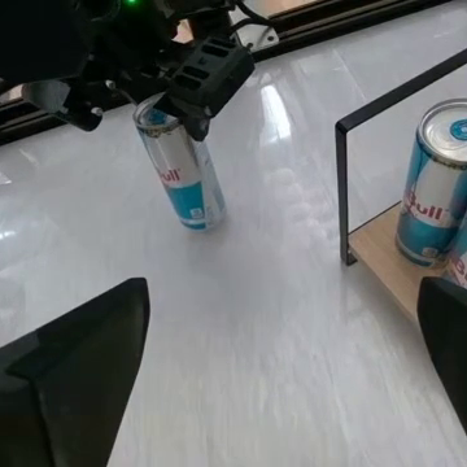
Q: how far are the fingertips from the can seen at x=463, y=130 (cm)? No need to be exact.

Close to 20cm.

